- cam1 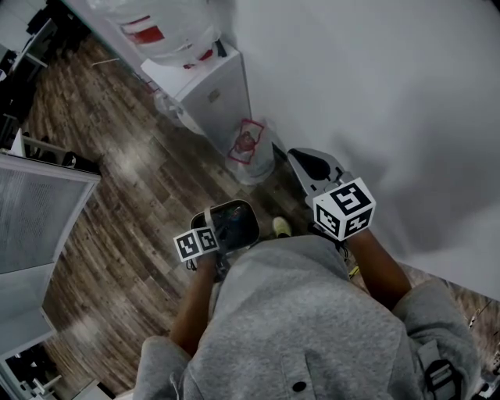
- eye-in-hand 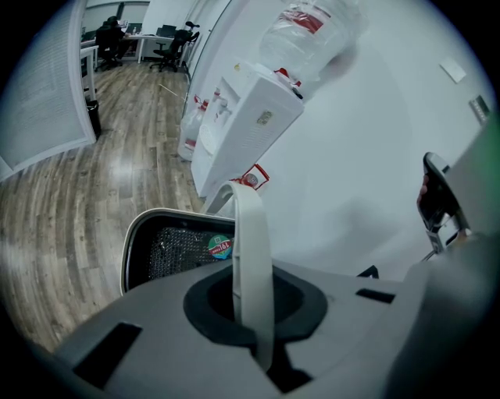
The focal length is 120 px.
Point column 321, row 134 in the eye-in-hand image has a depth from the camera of 401 millimetres.
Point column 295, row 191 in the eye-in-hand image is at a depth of 559 millimetres.
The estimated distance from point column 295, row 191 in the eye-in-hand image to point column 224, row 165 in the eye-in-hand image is 391 millimetres.
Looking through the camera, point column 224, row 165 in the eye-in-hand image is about 619 millimetres away.
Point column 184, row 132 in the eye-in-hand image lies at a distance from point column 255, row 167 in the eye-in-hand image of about 606 millimetres.
